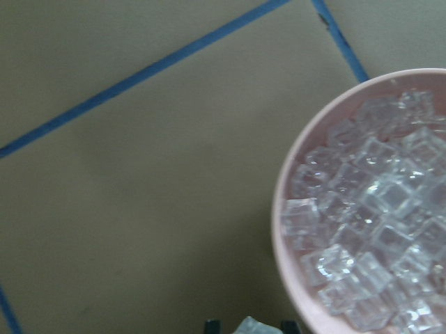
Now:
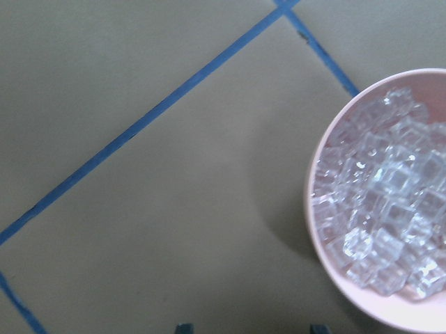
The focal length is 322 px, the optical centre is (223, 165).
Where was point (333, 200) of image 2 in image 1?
[316, 207]
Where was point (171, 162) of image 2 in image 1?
[149, 132]
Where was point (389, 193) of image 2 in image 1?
[385, 213]
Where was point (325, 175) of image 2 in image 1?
[314, 177]
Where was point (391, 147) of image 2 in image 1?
[397, 160]
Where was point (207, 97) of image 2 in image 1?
[203, 68]
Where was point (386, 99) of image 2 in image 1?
[401, 103]
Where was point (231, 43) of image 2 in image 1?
[242, 14]
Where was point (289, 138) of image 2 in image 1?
[286, 131]
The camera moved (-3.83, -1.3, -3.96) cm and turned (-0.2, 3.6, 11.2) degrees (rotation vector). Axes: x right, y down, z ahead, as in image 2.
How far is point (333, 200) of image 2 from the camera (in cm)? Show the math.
Match in image 1: (316, 207)
Lens distortion: small
Corrected for the turn = (316, 207) rotated by (0.2, -3.6, -11.2) degrees = (301, 189)
Disparity in x = 301 - 333 = -32 px
Pixels from centre = 301 - 223 = 78 px
Depth = (focal length × move right - pixels from centre × move ahead) / disparity = (322 × (-3.83) - 78 × (-3.96)) / (-32) = (-1233.26 - (-308.88)) / (-32) = -924.38 / (-32) = 28.9 cm
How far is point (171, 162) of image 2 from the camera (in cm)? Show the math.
Match in image 1: (149, 132)
Lens distortion: small
Corrected for the turn = (149, 132) rotated by (0.2, -3.6, -11.2) degrees = (122, 148)
Disparity in x = 122 - 171 = -49 px
Pixels from centre = 122 - 223 = -101 px
Depth = (focal length × move right - pixels from centre × move ahead) / disparity = (322 × (-3.83) - (-101) × (-3.96)) / (-49) = (-1233.26 - 399.96) / (-49) = -1633.22 / (-49) = 33.3 cm
